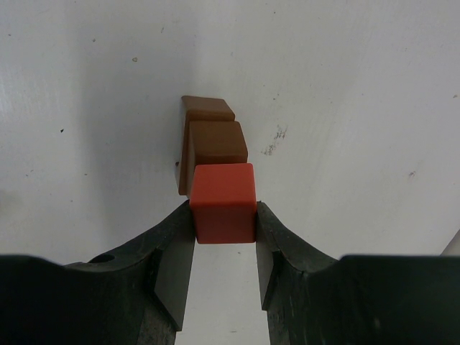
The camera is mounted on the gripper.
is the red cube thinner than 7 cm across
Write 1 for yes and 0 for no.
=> 1
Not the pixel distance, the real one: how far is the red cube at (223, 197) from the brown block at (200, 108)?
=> 6.4 cm
